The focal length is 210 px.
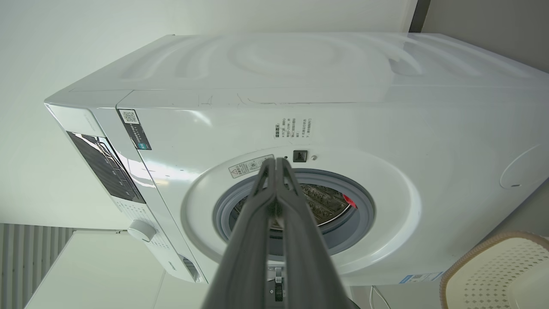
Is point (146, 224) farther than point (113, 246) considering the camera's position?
No

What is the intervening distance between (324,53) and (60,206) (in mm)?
1811

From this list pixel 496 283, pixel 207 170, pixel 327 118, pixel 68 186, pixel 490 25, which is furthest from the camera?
pixel 68 186

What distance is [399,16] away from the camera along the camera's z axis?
0.712m

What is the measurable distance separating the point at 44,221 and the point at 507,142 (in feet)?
7.242

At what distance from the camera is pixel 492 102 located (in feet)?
0.863

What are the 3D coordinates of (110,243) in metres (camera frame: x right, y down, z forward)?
(-1.055, 0.591, 1.329)

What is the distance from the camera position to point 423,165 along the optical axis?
12.69 inches

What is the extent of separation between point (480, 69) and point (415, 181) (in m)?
0.250

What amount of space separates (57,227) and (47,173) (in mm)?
547

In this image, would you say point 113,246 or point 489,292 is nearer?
point 489,292

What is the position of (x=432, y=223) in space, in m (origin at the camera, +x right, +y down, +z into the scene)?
(0.328, 0.145, 0.423)

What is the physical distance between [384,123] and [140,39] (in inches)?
34.26

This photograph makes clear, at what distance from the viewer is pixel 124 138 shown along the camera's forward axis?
29.6cm

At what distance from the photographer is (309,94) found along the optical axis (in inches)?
11.06

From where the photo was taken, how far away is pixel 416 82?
311mm

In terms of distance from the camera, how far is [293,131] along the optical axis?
284mm

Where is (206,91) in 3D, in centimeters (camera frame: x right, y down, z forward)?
(-9.3, -8.6, 29.4)

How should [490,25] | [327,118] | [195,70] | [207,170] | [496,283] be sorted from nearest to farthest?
[327,118], [207,170], [195,70], [496,283], [490,25]

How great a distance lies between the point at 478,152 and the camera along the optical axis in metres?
0.307

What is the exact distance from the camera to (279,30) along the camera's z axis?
745 mm

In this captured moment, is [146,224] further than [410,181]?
Yes

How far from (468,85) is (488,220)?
1.046 feet
